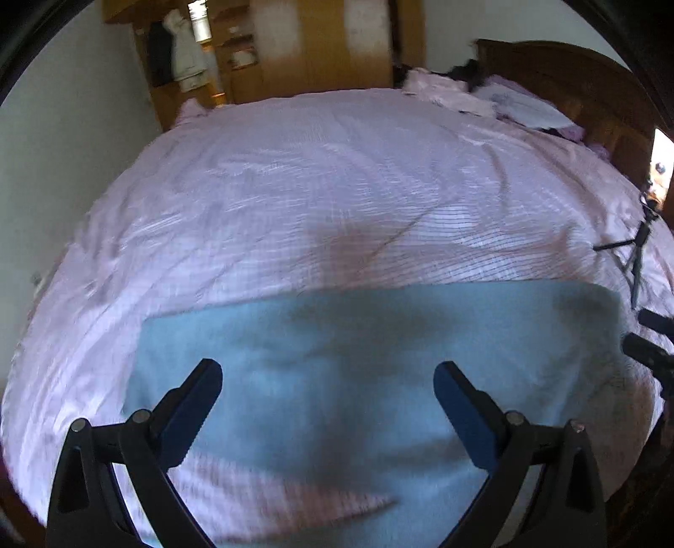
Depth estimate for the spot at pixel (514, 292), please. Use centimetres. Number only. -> 23.1
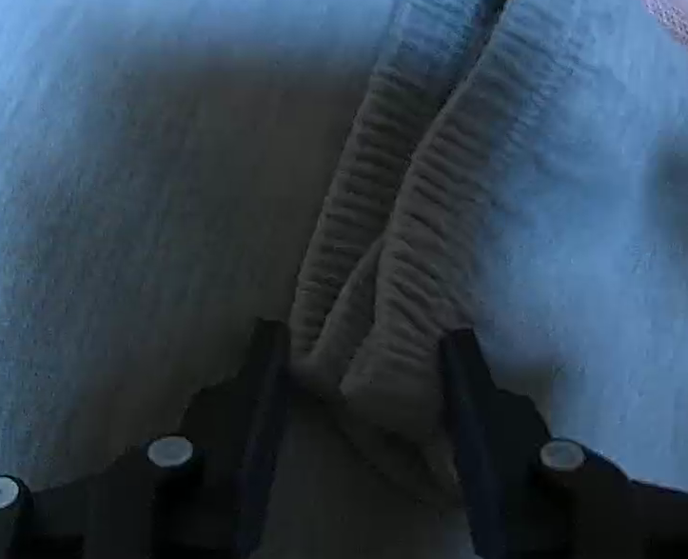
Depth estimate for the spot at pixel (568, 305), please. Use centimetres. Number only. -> 13.8
